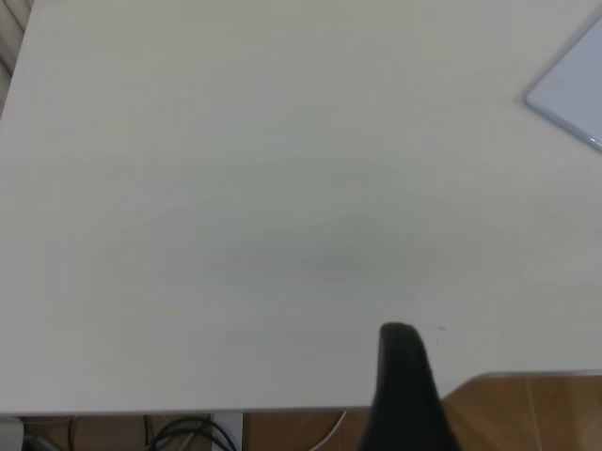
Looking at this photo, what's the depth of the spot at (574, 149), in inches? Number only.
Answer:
20.8
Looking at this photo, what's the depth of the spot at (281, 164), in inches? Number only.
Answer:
20.7
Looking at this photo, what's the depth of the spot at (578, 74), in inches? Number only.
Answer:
22.4
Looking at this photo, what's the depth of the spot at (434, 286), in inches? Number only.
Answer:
18.4
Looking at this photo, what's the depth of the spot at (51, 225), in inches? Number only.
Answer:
19.6
